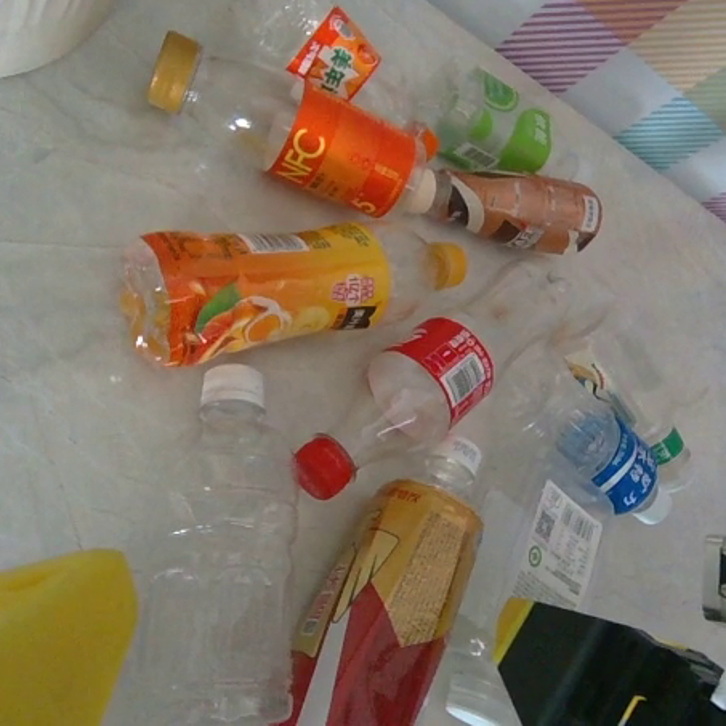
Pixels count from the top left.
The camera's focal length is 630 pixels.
For 'the gripper does not have the bottle seen at (204, 297) on its ___ side' to be accurate in the camera view, which word goes in the blank, left or right?
Right.
If the bottle seen at (204, 297) were nudged away from the picture's centre line, which way would it travel, left or right?
Left.
